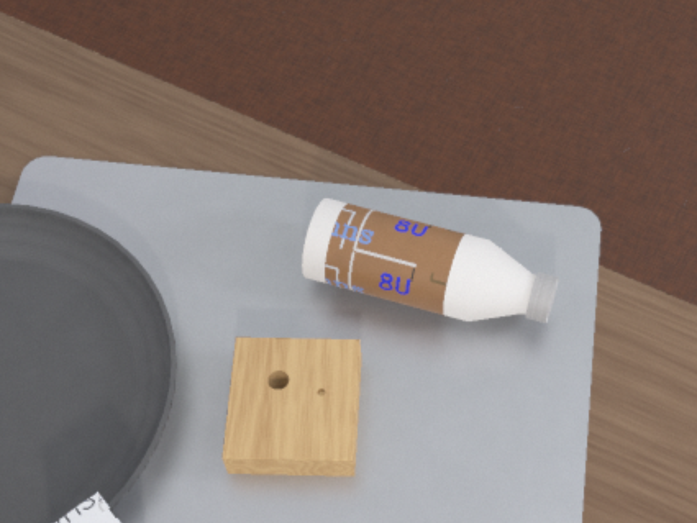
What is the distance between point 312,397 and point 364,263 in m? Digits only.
0.090
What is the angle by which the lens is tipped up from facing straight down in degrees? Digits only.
32
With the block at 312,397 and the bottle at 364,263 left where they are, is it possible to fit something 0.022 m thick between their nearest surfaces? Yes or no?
yes
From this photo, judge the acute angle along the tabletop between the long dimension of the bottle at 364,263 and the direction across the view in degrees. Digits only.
19
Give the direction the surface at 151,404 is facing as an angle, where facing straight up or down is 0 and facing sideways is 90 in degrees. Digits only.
26
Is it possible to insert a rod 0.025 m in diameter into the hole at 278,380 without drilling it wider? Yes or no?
no
